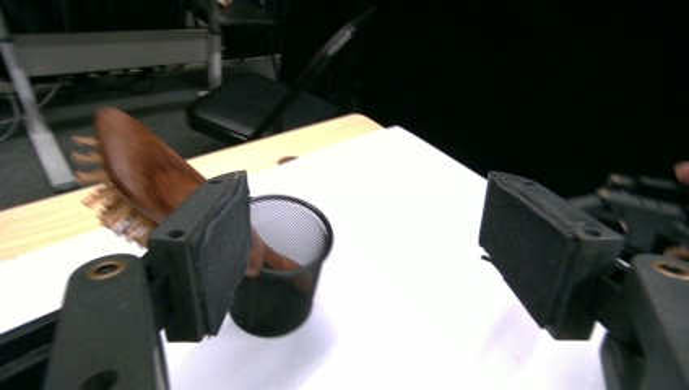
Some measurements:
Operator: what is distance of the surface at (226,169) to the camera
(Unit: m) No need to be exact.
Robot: 0.52 meters.
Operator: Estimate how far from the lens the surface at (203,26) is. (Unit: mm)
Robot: 1900 millimeters.
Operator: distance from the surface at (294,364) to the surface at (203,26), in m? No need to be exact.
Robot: 2.05 meters.
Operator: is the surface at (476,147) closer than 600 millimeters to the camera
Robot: No.
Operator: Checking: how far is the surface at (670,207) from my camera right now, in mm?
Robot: 246 millimeters.
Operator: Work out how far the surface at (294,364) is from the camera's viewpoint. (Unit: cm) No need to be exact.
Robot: 31 centimeters.
